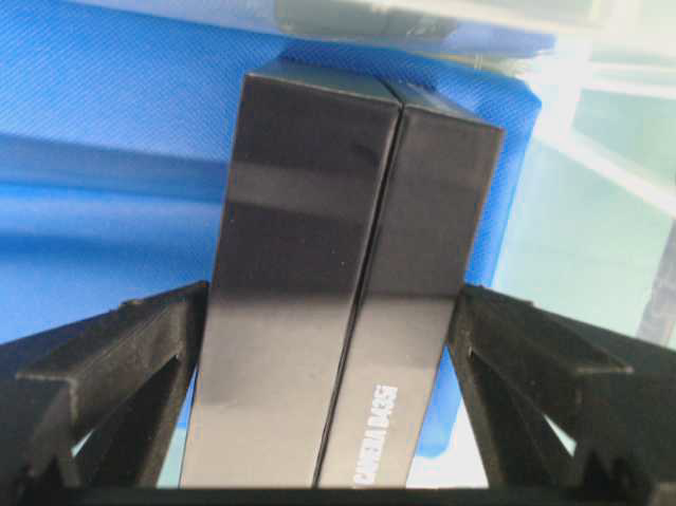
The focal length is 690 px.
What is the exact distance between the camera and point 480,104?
0.22 meters

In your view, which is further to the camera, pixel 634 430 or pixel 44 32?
pixel 44 32

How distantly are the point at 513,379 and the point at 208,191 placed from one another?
0.14 meters

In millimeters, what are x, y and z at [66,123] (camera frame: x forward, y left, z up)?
(220, 87, 42)

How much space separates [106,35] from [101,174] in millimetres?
45

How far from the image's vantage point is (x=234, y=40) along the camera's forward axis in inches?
8.28

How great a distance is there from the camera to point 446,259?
14.1 centimetres

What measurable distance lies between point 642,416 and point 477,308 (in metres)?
0.06

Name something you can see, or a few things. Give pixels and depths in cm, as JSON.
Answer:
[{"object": "box", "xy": [339, 211], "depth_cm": 13.8}]

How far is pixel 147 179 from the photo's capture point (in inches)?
9.00

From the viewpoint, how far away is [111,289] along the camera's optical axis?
24.2cm

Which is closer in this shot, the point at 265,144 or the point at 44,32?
the point at 265,144

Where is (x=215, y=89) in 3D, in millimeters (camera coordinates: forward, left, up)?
(216, 38, 51)

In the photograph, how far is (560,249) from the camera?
0.21 meters

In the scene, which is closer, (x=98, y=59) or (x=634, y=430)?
(x=634, y=430)

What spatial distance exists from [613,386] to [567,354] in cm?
1.2

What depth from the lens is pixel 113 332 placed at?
11.4 cm

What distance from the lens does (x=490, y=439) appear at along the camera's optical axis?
5.12 inches
